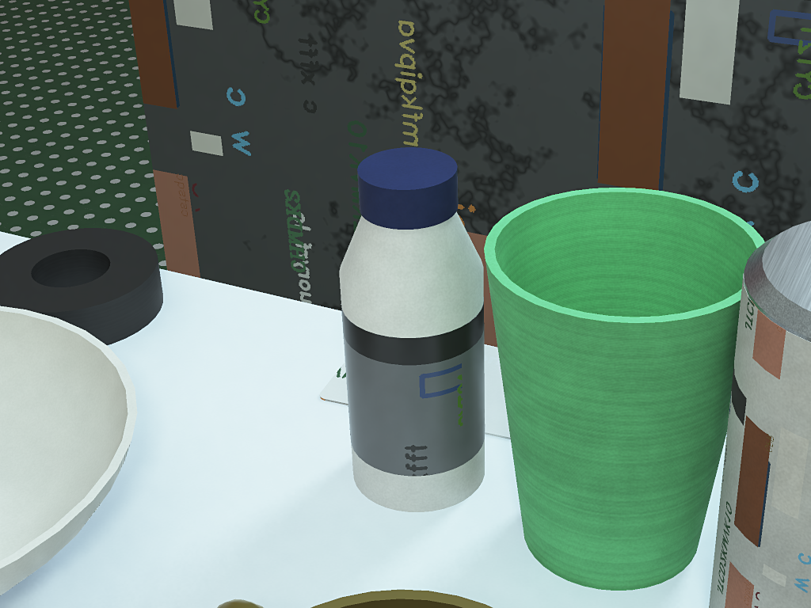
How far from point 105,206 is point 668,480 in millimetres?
1993

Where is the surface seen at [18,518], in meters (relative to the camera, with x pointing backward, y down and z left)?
(-0.447, 0.070, 0.126)

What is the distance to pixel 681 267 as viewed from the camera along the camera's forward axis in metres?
0.419

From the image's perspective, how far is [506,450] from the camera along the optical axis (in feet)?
1.564

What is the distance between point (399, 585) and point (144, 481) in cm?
10.3

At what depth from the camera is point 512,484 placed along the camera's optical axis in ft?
1.511

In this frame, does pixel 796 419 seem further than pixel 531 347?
No

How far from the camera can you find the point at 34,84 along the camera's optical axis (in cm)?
277.8

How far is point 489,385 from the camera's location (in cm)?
51.0

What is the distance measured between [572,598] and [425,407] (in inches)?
2.88

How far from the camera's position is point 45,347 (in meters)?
0.489

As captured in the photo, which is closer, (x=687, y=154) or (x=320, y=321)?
(x=320, y=321)

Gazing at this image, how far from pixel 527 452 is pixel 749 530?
7.3cm

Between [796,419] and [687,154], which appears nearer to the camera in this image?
[796,419]

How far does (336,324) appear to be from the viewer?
553mm

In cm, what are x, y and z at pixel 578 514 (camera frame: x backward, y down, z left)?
(-39.9, 6.1, -5.0)

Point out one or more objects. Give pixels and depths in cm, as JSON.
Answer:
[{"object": "cup", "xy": [617, 381], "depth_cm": 36.5}]

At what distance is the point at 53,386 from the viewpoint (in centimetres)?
48.4
